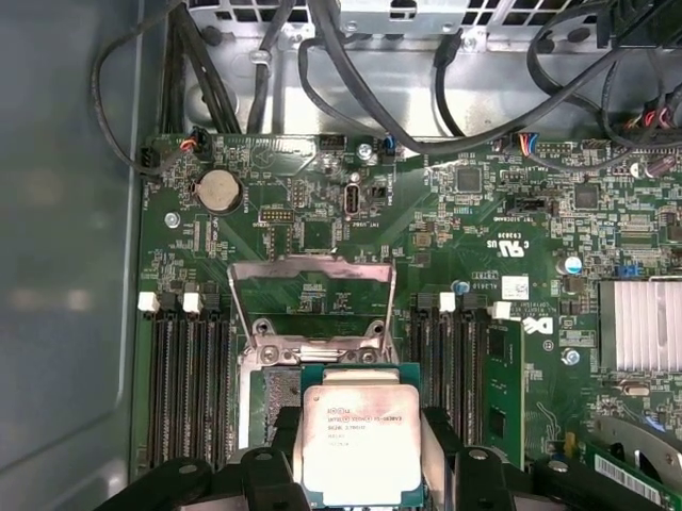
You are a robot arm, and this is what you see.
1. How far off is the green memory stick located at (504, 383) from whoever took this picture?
18.0 centimetres
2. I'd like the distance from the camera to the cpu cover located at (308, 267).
20.2 centimetres
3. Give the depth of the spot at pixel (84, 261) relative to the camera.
17.0 centimetres
